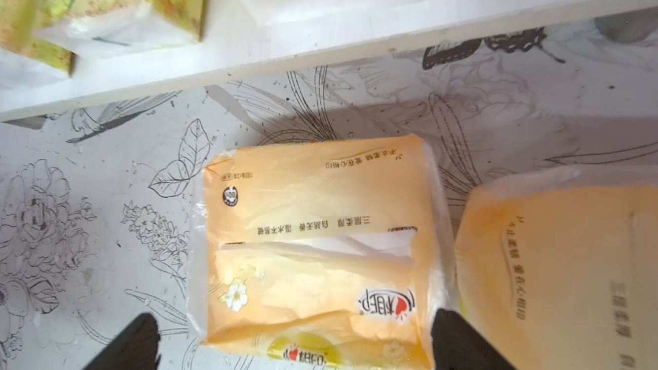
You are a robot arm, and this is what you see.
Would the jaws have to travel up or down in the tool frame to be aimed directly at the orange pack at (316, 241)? Move down.
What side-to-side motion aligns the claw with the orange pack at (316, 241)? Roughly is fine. Close to 0.01 metres to the right.
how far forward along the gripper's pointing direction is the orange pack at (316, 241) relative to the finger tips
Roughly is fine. Close to 0.07 metres.
